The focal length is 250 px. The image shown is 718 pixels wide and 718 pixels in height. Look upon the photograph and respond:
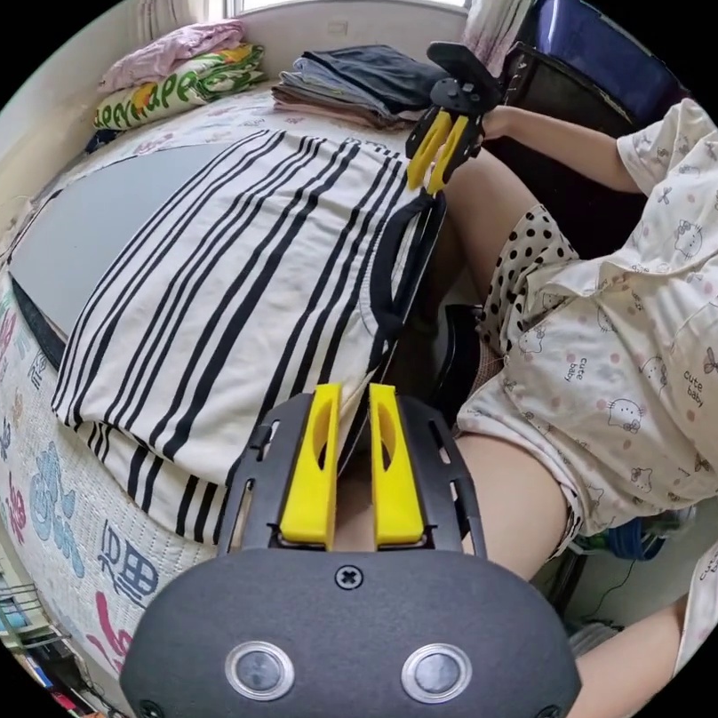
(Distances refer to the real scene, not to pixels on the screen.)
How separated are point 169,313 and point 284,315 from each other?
0.227 m

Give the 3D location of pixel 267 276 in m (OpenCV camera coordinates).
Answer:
(-0.163, -0.149, 0.420)

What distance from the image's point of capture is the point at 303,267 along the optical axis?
1.424ft

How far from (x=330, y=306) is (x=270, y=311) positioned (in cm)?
9.9

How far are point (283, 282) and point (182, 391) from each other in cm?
25.0

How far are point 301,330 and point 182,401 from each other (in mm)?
223

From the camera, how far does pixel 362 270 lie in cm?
44.0

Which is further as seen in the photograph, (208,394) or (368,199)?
(368,199)

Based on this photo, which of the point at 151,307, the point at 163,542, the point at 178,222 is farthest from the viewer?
the point at 178,222

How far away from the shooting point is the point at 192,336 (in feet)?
1.209

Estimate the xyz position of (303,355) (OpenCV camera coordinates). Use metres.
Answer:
(-0.084, -0.006, 0.373)

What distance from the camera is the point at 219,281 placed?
16.11 inches

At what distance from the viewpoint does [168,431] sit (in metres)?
0.308

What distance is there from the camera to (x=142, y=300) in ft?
1.248

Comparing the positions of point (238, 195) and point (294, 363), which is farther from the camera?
point (238, 195)

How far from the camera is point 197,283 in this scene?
0.404 m

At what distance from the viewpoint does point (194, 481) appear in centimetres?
29.4

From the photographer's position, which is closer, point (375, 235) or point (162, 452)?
point (162, 452)

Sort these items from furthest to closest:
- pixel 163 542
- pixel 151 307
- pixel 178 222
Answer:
pixel 178 222 > pixel 151 307 > pixel 163 542

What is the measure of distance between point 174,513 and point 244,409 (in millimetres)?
207

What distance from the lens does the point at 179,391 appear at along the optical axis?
335mm

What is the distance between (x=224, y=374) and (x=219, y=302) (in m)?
0.135

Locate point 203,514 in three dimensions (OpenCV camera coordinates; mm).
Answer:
(-231, 224, 278)
